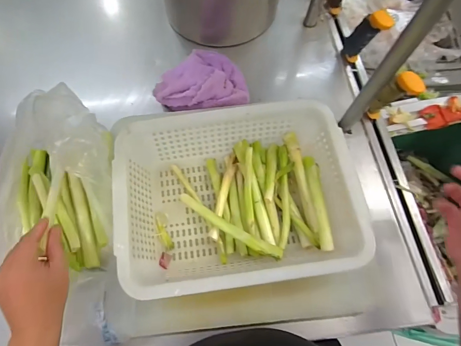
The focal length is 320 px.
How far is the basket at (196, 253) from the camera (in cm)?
45.9
